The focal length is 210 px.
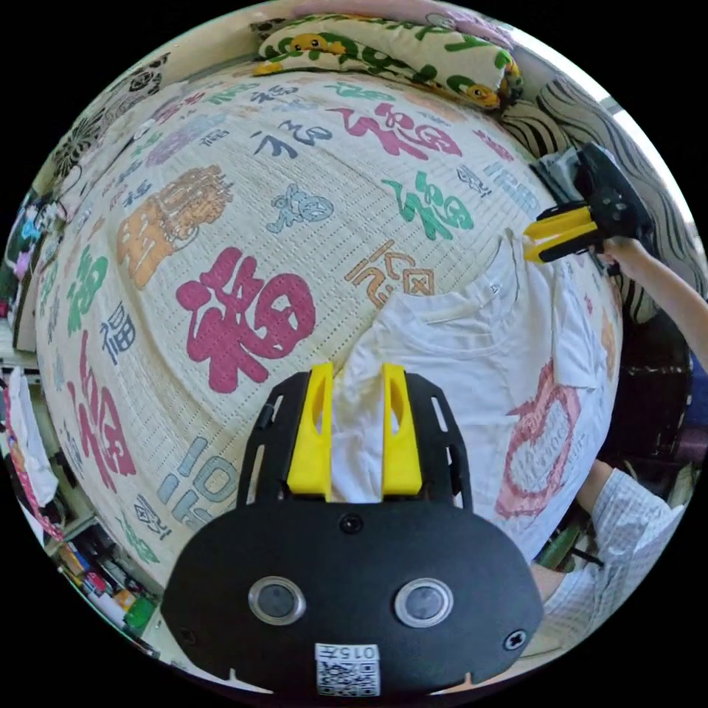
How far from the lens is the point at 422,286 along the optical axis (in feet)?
0.625

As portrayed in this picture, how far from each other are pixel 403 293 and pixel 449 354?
81mm

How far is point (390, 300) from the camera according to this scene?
180 mm

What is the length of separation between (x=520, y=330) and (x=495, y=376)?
0.281ft

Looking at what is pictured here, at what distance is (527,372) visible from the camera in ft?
0.748

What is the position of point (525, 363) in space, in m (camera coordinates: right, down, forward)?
(0.230, 0.003, 0.229)

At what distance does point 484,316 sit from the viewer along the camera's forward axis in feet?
0.704

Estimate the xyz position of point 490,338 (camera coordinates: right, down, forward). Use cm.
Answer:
(15.7, -2.8, 21.6)

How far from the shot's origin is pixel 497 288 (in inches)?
8.79

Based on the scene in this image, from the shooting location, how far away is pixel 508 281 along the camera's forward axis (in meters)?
0.231

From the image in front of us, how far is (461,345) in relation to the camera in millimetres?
207

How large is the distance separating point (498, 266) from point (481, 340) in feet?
0.373

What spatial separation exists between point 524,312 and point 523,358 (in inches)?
2.63

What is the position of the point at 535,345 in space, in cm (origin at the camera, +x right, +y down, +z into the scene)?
(25.8, -2.3, 23.3)

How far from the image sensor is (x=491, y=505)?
0.666 feet

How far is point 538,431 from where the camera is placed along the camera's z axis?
0.737ft
